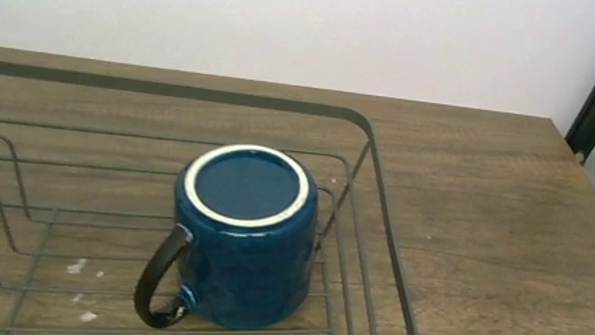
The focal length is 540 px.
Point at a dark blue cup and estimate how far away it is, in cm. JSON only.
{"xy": [240, 240], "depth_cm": 29.0}
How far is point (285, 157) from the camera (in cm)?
33.2
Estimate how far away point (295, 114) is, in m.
0.569
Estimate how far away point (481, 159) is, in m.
0.588
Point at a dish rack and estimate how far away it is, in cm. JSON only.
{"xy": [58, 162], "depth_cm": 43.8}
